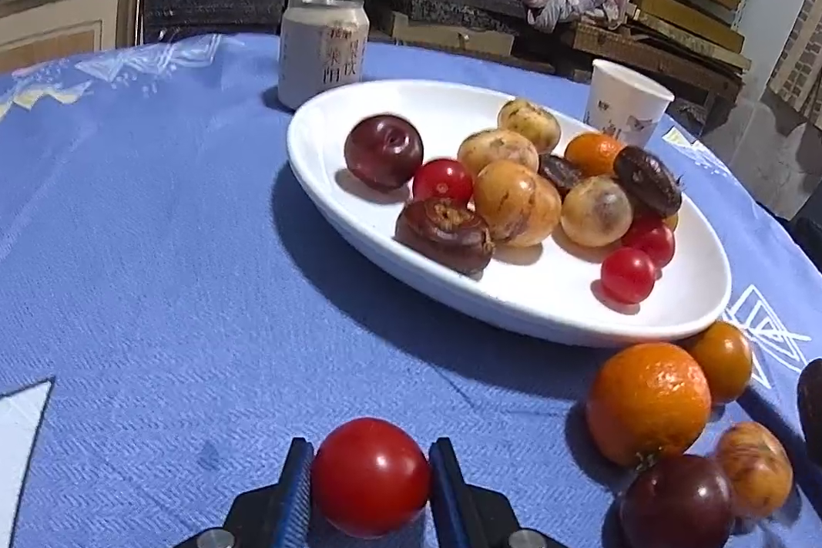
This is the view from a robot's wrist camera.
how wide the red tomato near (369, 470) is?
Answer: Something like 2.9 centimeters.
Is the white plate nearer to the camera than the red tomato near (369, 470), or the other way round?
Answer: That's the red tomato.
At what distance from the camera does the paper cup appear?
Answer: Maybe 29.2 centimeters.
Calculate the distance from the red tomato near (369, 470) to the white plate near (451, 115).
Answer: Somewhere around 28.0 centimeters.
